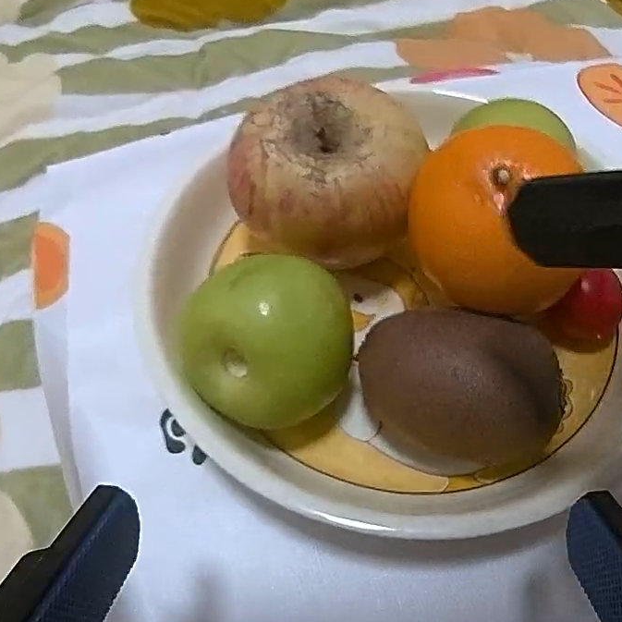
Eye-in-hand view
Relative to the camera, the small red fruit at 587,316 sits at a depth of 18.6 centimeters.
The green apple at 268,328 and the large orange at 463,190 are 6.6 centimeters apart.
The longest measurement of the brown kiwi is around 6.3 centimeters.
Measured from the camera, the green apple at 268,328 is 15.4 centimeters away.
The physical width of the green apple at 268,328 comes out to 5.1 centimeters.
